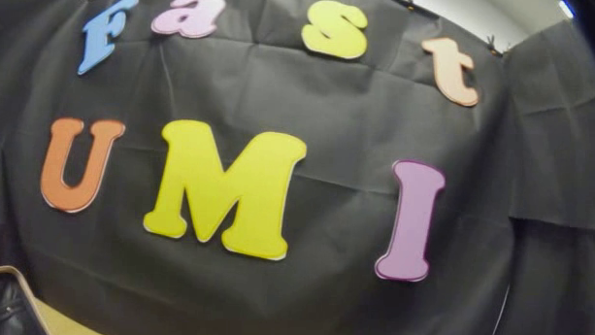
From the lens, the spot at pixel [222, 41] is about 84.3 centimeters away.
Relative to the camera, the spot at pixel [41, 179] sits at a depth of 77.4 centimeters.
The camera sees the spot at pixel [410, 286] at a depth of 73.7 centimeters.
Along the camera's viewing axis, the spot at pixel [363, 180] is 77.6 centimeters out.
The picture puts the spot at pixel [328, 165] at a depth of 77.8 centimeters.
The distance between the lens and the spot at pixel [305, 20] is 87.8 centimeters.
